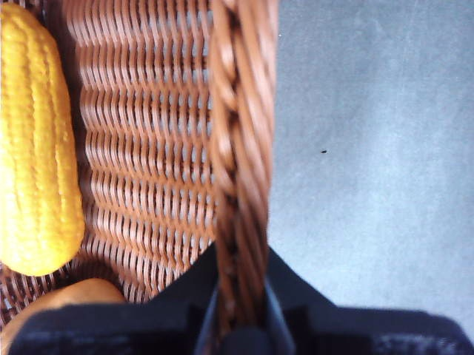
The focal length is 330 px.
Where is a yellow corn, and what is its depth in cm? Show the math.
Pixel: (38, 149)
Edge pixels: (42, 26), (42, 275)
Size in pixels = 275 - 26 = 249 px
Physical size: about 14.3 cm
Depth = focal length * physical size / size in pixels = 330 * 14.3 / 249 = 19.0 cm
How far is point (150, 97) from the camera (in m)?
0.175
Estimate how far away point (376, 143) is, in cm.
32.9
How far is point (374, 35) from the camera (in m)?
0.319
